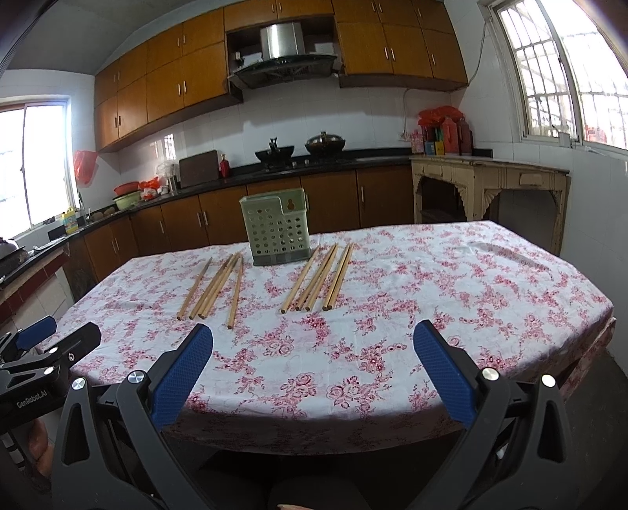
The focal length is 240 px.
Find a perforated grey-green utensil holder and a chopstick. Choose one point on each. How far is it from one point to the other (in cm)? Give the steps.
Perforated grey-green utensil holder: pixel (275, 218), depth ~ 47.5 cm
Chopstick: pixel (304, 271), depth ~ 45.4 cm
Offset across the image ~ 11.9 cm
Depth offset = 47.5 - 45.4 = 2.1 cm
Distance = sqrt(offset across the image**2 + depth offset**2) = sqrt(11.9**2 + 2.1**2) = 12.1 cm
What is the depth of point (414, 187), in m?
1.524
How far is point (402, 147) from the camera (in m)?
1.995
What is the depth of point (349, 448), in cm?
20.6
